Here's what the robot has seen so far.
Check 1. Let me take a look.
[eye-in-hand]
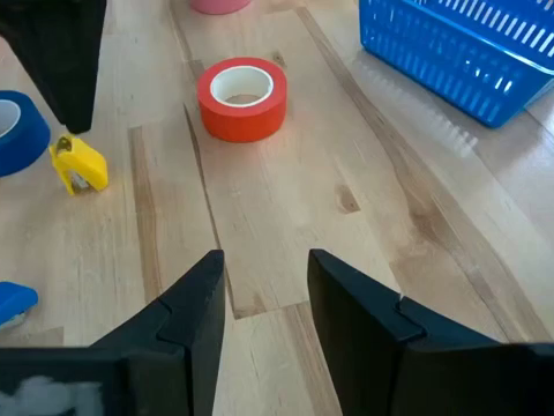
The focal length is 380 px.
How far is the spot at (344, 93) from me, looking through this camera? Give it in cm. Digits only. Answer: 28.6
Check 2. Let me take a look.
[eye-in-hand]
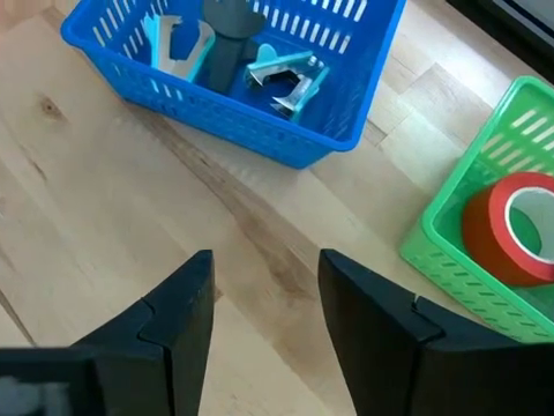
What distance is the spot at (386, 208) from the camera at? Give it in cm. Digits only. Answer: 23.3
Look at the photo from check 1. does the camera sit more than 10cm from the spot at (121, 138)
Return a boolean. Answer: True
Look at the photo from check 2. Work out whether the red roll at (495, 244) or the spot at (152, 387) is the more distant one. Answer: red roll at (495, 244)
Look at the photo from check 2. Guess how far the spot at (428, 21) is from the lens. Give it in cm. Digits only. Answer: 28.9
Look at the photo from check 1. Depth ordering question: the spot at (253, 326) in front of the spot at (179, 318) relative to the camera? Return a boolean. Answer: False
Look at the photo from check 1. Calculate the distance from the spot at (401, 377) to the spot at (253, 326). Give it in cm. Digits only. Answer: 13.0
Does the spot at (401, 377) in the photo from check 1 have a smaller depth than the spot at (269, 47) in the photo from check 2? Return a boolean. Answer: True
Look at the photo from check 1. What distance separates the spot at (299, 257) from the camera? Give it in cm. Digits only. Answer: 21.1
